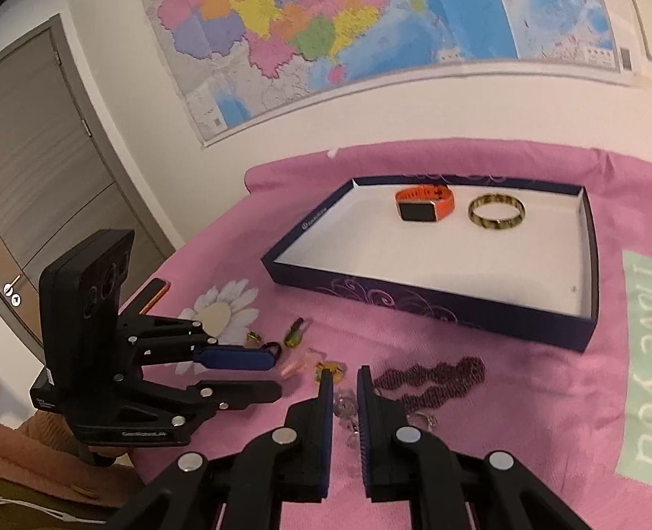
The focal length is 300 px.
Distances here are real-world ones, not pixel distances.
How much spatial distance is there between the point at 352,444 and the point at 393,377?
52 mm

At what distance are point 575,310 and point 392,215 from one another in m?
0.226

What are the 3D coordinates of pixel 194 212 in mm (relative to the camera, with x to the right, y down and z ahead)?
(-536, -225, 1140)

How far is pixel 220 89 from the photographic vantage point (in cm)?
59.3

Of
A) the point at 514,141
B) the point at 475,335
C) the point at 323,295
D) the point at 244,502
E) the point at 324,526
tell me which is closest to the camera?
the point at 244,502

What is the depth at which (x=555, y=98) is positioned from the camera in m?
0.248

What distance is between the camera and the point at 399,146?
17.11 inches

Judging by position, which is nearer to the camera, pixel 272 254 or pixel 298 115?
pixel 272 254

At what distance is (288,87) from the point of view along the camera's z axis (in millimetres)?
493

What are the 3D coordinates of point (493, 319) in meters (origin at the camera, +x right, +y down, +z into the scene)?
(0.107, 0.033, 0.170)

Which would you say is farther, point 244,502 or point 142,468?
point 142,468

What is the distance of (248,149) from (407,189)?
0.478 meters

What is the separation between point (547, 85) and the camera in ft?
0.804

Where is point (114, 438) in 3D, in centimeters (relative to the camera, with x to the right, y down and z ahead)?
(-11.5, 8.6, 11.0)

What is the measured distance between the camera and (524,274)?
20.4 cm

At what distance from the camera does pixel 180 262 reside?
498 mm

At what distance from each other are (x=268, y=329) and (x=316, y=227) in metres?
0.146

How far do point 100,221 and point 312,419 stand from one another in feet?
4.979

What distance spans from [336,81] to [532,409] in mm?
504

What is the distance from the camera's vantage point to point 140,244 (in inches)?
51.71

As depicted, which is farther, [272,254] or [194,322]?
[272,254]

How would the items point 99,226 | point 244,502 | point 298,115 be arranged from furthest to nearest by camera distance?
point 99,226 > point 298,115 > point 244,502

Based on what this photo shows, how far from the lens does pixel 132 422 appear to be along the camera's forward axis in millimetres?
123
